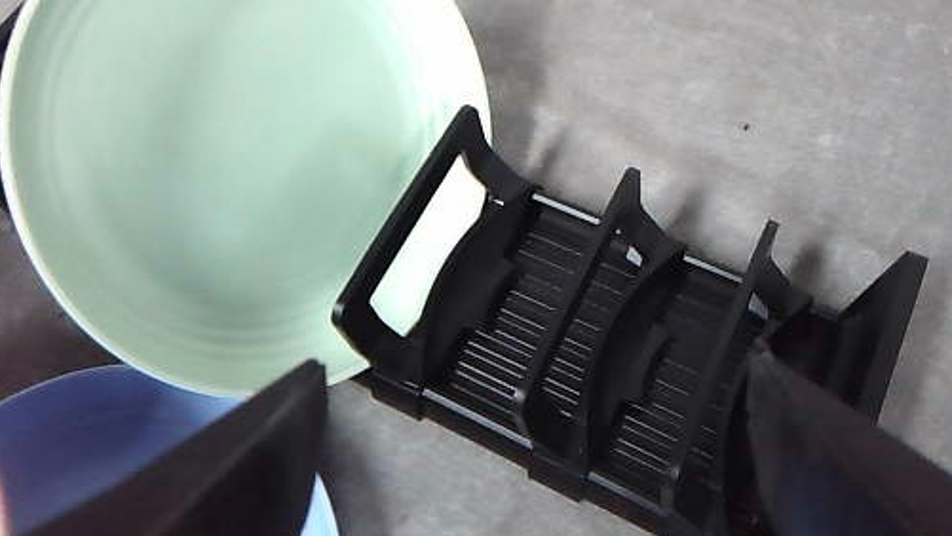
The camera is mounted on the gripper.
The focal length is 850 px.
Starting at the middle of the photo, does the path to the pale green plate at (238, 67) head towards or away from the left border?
Towards.
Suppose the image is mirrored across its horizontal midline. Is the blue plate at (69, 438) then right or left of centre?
Left.
